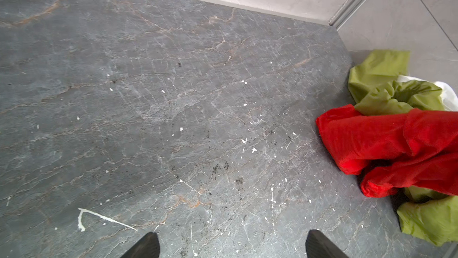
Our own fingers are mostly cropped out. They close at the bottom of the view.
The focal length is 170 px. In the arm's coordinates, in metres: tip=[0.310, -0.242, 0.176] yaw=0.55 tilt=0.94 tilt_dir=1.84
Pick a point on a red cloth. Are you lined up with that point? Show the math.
Red cloth: pixel (427, 142)
Spot straight below the gripper: (189, 236)
Gap right in the picture ~ 0.316 m
Gap up in the picture ~ 0.115 m
Picture right, in the arm's axes = (cos(yaw), sin(yaw)) = (cos(0.55), sin(0.55)) = (0.853, 0.523)
Picture up, in the arm's axes = (-sin(yaw), cos(yaw)) = (-0.523, 0.853)
Move = gap right * picture right + gap up * picture up = 0.316 * (0.853, 0.523) + 0.115 * (-0.523, 0.853) = (0.209, 0.263) m
Target = tip + move = (0.310, -0.242) + (0.209, 0.263) = (0.519, 0.021) m
Length of the move = sqrt(0.209**2 + 0.263**2) = 0.336 m
Lined up (within 0.02 m)? 0.336 >= 0.02, so no
